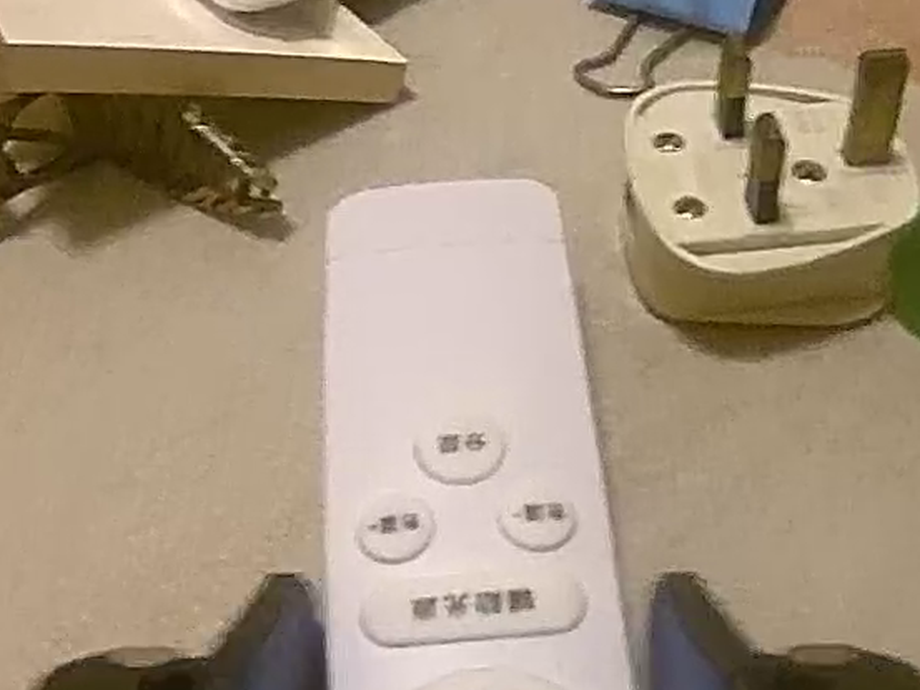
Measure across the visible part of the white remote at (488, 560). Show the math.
True size ~ 3.6 cm
Opposite edges: (323, 566), (618, 557)
Apparent size = sqrt((618 - 323)**2 + (566 - 557)**2) = 295 px
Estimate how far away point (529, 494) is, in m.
0.16
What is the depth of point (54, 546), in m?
0.18
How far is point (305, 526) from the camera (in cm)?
18.4
